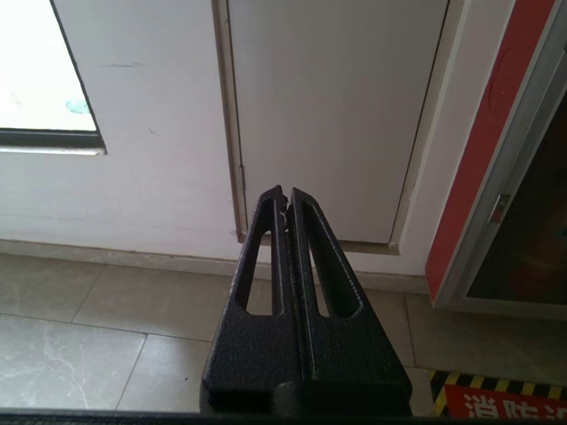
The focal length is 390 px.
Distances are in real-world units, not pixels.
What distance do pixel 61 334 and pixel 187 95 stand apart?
936mm

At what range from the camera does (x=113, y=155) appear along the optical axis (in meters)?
1.189

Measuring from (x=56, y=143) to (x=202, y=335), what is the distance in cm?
80.5

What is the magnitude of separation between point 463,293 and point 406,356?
10.83 inches

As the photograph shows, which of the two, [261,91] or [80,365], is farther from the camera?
[80,365]

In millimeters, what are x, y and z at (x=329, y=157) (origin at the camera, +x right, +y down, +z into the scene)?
(133, -162, 1158)

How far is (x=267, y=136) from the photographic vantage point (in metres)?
1.130

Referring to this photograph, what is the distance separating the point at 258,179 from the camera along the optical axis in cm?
123.2

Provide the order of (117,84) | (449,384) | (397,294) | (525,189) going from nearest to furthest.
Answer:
(525,189)
(117,84)
(449,384)
(397,294)

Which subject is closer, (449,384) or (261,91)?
(261,91)

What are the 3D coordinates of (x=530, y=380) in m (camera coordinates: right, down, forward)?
(0.734, 0.502, 1.212)

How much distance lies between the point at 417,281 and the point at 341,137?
616 mm

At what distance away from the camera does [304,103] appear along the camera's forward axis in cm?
105.8

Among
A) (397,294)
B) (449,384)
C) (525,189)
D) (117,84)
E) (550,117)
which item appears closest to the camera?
(550,117)

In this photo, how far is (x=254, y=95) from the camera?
1.056 metres

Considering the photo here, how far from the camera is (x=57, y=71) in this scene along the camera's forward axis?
1099 mm

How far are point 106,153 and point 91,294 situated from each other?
1.870 ft

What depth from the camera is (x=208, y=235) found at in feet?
4.511

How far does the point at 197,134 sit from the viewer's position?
3.658 ft

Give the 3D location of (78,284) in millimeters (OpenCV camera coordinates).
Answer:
(-796, 279, 1441)

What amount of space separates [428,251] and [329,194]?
38.0 cm

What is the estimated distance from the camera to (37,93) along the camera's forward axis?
3.783ft

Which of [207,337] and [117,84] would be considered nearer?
[117,84]
